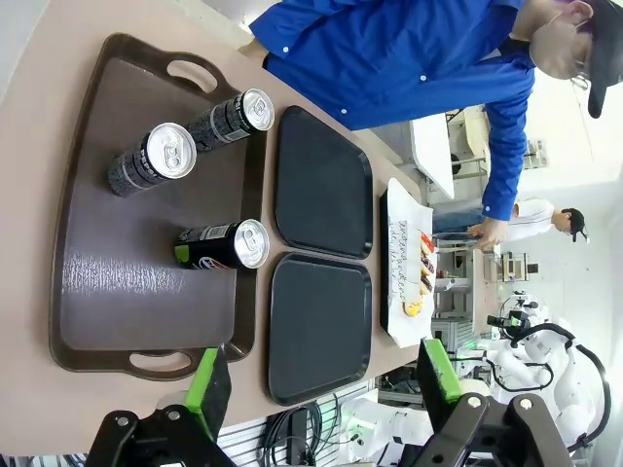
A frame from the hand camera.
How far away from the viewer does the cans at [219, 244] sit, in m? 0.357 m.
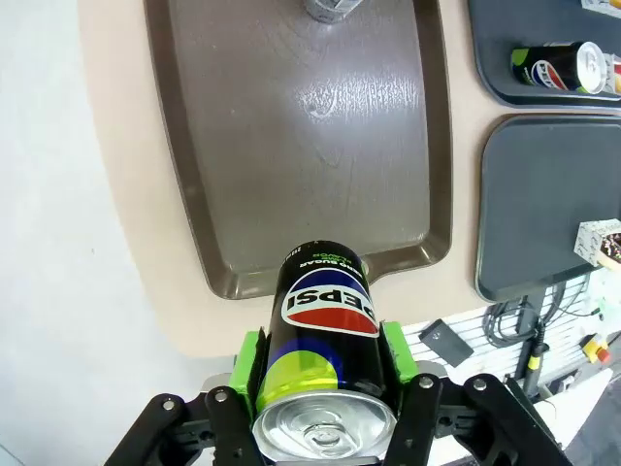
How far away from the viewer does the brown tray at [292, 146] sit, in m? 0.355 m.
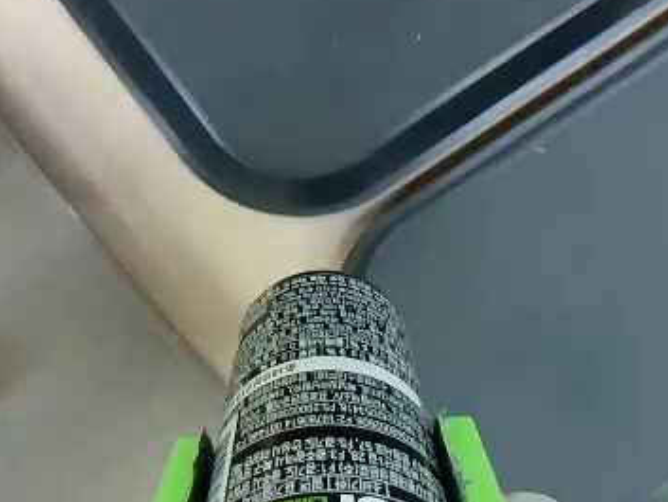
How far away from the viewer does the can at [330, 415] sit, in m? 0.123 m.
